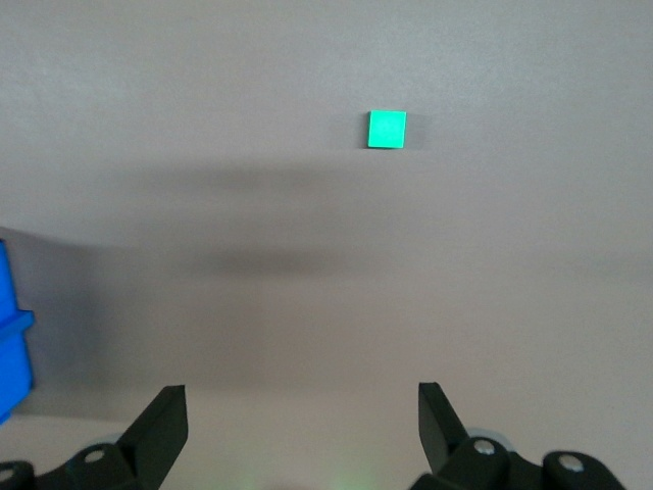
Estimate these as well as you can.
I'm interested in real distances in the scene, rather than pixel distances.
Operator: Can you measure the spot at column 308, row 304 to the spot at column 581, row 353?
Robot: 349mm
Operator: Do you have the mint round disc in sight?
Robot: nope
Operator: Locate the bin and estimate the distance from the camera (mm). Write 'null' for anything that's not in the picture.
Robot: column 12, row 342, 515mm
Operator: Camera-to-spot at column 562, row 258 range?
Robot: 457mm
